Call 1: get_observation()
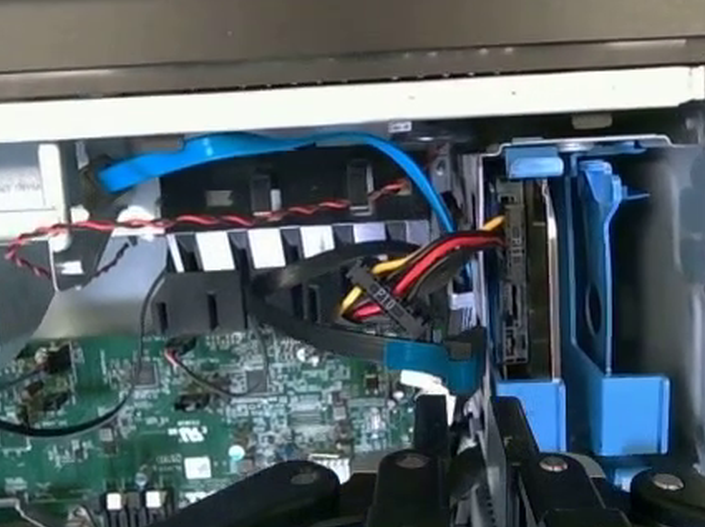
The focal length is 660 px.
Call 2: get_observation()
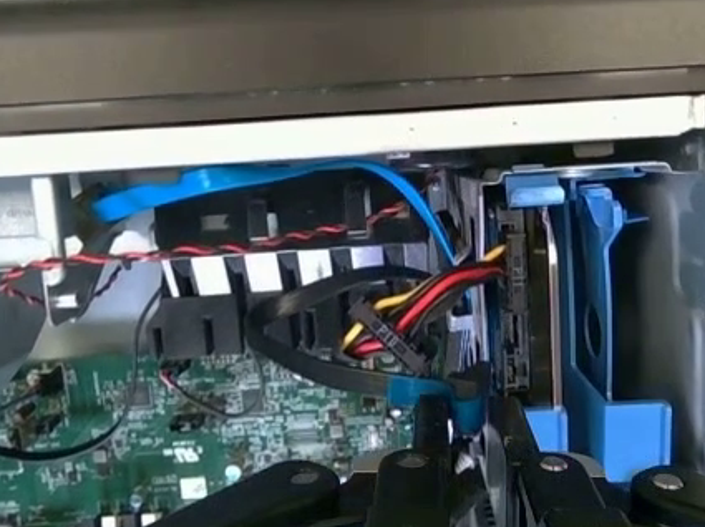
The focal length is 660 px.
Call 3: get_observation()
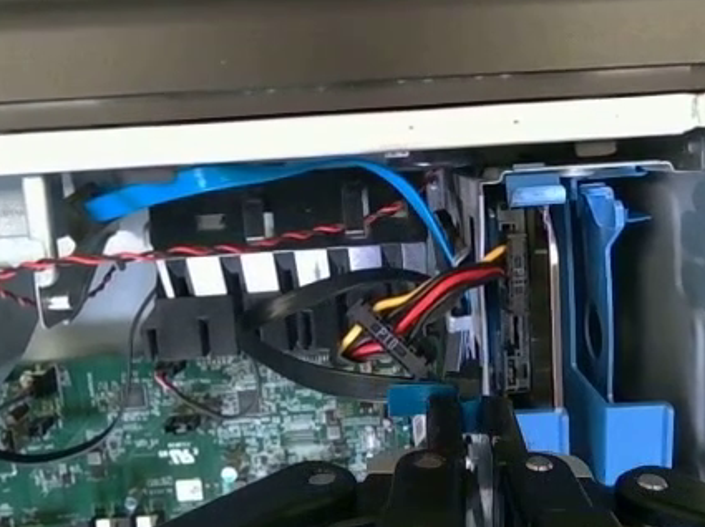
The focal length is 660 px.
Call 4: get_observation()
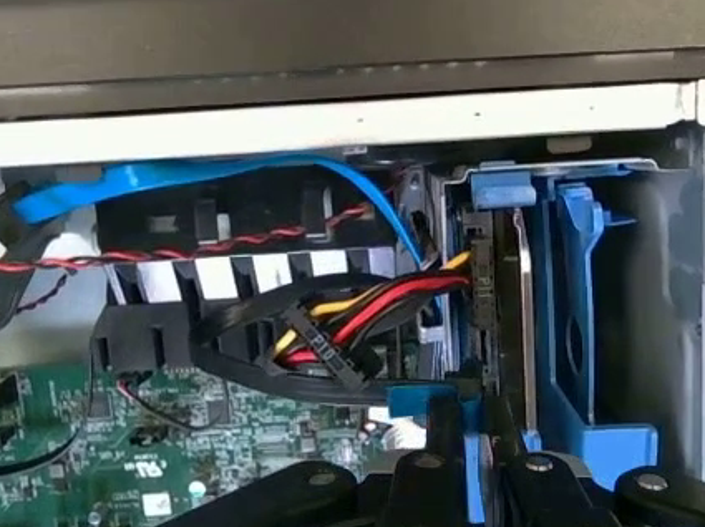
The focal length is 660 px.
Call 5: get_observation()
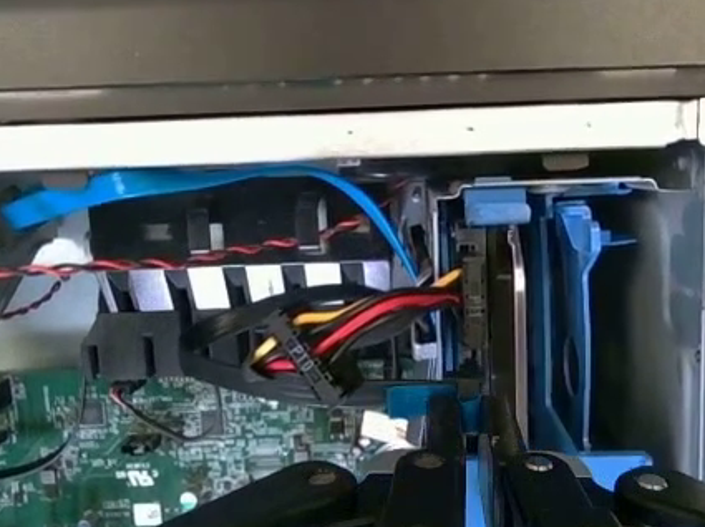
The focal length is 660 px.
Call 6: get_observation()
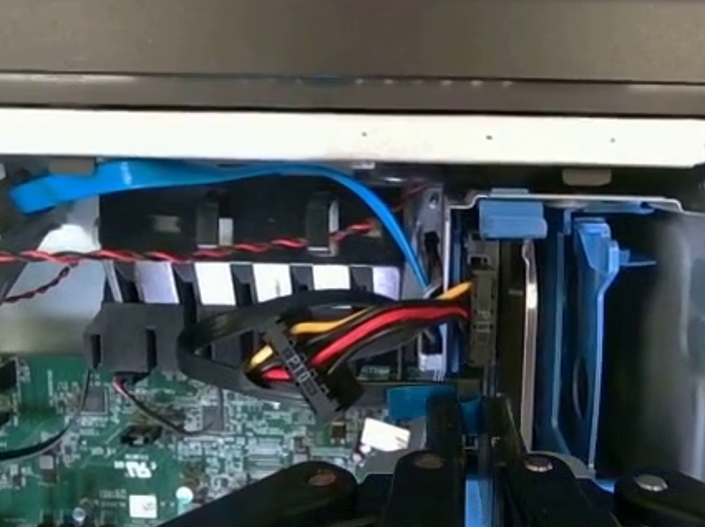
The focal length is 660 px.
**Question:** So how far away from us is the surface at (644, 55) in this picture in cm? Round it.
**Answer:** Approximately 14 cm.

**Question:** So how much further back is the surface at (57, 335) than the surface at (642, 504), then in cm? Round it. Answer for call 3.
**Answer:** Approximately 27 cm.

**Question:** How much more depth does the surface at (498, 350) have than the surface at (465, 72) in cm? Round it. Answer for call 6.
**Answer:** Just about 3 cm.

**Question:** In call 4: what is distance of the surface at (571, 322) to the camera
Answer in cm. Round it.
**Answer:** Depth: 22 cm.

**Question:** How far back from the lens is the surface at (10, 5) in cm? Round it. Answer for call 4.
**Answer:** Its depth is about 16 cm.

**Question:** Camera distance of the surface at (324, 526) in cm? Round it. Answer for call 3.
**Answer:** The camera is 10 cm from the surface at (324, 526).

